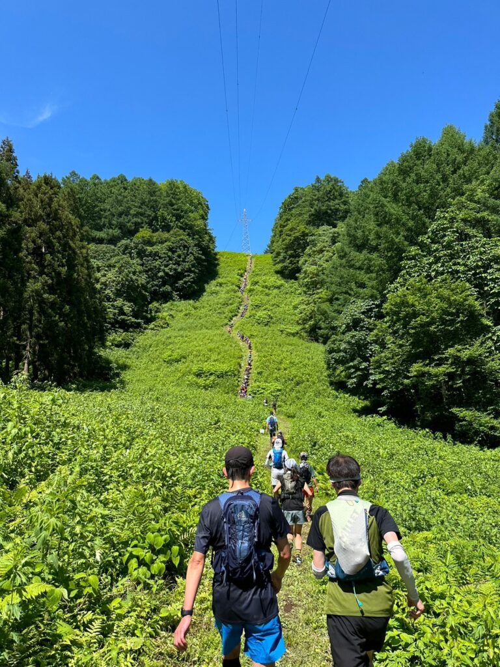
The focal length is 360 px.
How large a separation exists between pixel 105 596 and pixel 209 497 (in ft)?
8.83

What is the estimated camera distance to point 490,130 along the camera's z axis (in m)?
29.1

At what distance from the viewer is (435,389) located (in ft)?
62.3

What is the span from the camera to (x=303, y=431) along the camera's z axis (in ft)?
53.0

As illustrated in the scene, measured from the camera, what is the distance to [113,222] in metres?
57.8

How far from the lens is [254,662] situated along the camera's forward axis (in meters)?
2.45

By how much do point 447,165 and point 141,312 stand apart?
3220cm

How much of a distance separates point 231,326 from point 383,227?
21926mm

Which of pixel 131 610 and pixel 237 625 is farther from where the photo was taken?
pixel 131 610

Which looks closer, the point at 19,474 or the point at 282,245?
the point at 19,474

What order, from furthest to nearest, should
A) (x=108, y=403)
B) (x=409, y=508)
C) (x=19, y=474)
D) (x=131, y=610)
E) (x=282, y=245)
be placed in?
(x=282, y=245) > (x=108, y=403) > (x=409, y=508) > (x=19, y=474) > (x=131, y=610)

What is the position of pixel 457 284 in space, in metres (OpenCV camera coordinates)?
(9.79, -2.32, 16.83)

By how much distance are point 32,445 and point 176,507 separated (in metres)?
2.68

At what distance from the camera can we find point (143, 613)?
366 cm

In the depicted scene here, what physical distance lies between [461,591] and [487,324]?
16195 millimetres

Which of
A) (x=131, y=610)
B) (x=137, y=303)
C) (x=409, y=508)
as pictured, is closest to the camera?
(x=131, y=610)

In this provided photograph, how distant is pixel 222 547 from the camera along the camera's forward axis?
2471 mm

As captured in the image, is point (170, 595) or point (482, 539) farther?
point (482, 539)

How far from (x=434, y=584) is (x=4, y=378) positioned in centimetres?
2416

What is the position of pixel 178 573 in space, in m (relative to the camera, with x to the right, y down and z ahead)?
(-0.97, 3.22, 4.78)

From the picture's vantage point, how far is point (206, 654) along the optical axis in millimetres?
3594

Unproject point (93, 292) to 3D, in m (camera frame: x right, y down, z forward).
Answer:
(-12.03, -3.18, 27.38)

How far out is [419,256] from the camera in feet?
68.9
